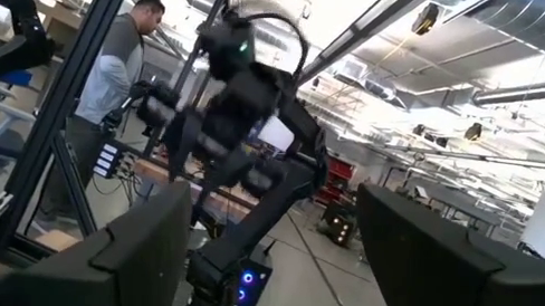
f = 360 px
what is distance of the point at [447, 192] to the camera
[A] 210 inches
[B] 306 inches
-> A
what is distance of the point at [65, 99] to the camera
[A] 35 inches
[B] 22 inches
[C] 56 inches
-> B
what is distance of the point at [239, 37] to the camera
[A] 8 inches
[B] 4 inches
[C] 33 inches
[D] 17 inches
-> D
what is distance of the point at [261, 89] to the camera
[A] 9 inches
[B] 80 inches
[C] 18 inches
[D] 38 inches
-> C
